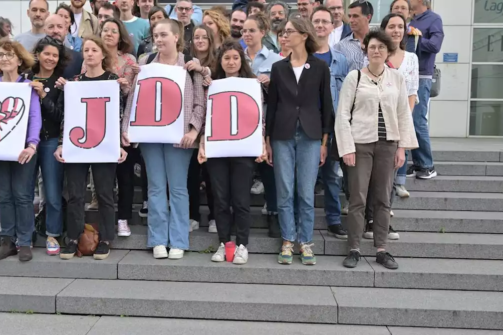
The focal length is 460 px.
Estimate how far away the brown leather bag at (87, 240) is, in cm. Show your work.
Opposite edges: (92, 225), (80, 256)
True span: about 35.5 cm
Apparent span = sqrt((92 - 80)^2 + (256 - 225)^2) = 33 px
Distance from the camera = focal length * true span / apparent span = 460 * 35.5 / 33 = 494.8 cm
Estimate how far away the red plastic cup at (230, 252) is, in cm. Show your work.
Opposite edges: (230, 241), (230, 262)
True span: about 21.2 cm
Apparent span = 262 - 241 = 21 px
Distance from the camera = focal length * true span / apparent span = 460 * 21.2 / 21 = 464.4 cm
